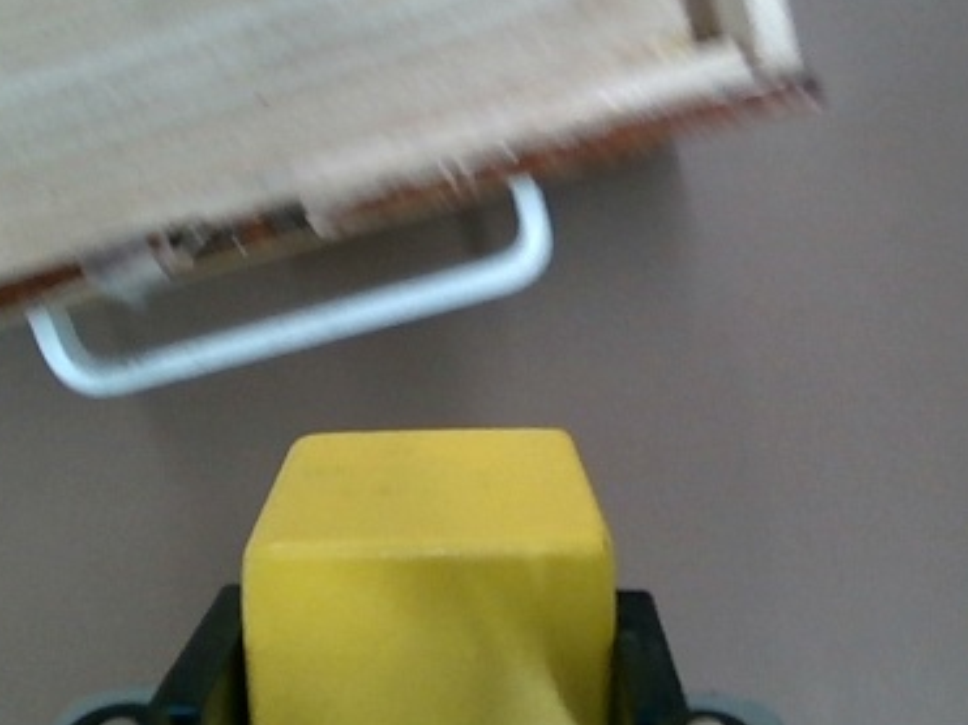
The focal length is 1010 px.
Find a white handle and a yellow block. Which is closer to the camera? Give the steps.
White handle: at (507, 272), depth ≈ 31.3 cm
Yellow block: at (426, 567), depth ≈ 13.3 cm
Compare the depths: 13.3 < 31.3
Closer: yellow block
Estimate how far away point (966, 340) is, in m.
0.45
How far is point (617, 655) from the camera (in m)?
0.14
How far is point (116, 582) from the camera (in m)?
0.48
